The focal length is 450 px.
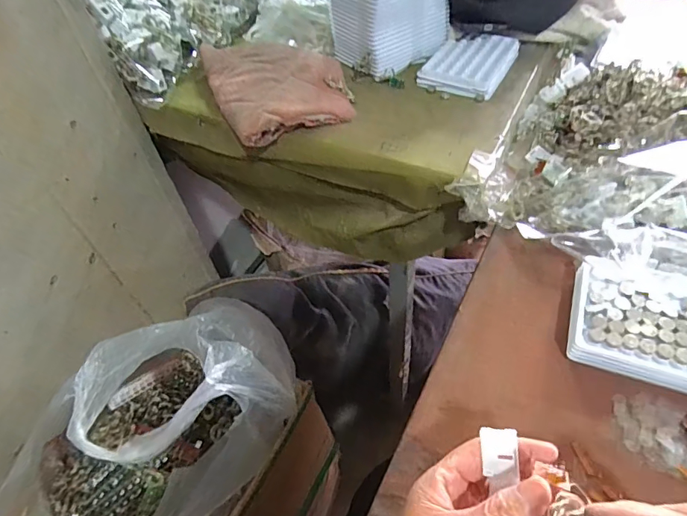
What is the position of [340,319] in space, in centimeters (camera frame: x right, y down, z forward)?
(-0.5, 11.6, 84.5)

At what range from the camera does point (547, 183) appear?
0.47 metres

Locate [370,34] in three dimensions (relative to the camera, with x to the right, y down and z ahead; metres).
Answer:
(0.032, -0.264, 0.545)

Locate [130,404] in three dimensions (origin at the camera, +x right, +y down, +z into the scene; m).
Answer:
(-0.309, 0.214, 0.668)

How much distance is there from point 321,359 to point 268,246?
0.34m

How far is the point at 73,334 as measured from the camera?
23.34 inches

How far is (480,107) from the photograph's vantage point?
53.1 centimetres

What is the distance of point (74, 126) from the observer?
52.8 cm

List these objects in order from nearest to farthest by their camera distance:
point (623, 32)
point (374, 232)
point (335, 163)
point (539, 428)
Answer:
point (539, 428) < point (335, 163) < point (374, 232) < point (623, 32)

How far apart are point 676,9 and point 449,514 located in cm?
80.1

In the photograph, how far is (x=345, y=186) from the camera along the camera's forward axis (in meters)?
0.54

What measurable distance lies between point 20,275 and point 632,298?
23.81 inches

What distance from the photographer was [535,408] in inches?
12.89

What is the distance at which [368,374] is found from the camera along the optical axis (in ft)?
2.84

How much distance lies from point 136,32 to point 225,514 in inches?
23.30

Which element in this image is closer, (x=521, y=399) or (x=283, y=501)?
(x=521, y=399)

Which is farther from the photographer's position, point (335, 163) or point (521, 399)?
point (335, 163)

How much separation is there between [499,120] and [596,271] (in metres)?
0.21

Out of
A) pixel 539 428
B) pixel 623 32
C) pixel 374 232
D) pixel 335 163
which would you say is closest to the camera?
pixel 539 428

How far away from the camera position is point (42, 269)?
53.3 centimetres

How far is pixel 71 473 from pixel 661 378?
66.6cm

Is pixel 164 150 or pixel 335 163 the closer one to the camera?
pixel 335 163

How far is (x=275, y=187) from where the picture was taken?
599 millimetres
